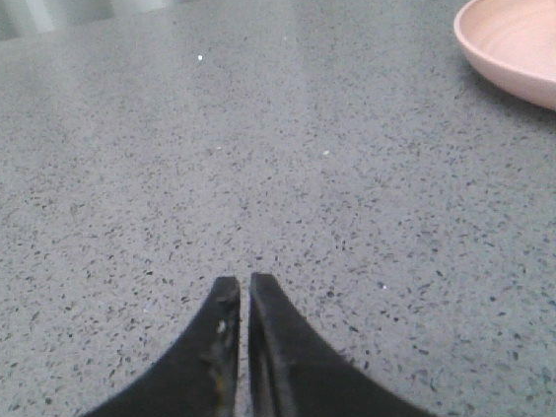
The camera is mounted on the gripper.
How far ahead of the fingertips, along the approach axis, is the plate at pixel <504, 28>? Roughly is fine.
The forward distance from the fingertips along the approach axis to the plate at pixel <504, 28> is 239 millimeters.

In order to align with the plate at pixel <504, 28>, should the arm translate left or right?
Measured against the claw, the plate at pixel <504, 28> lies right.

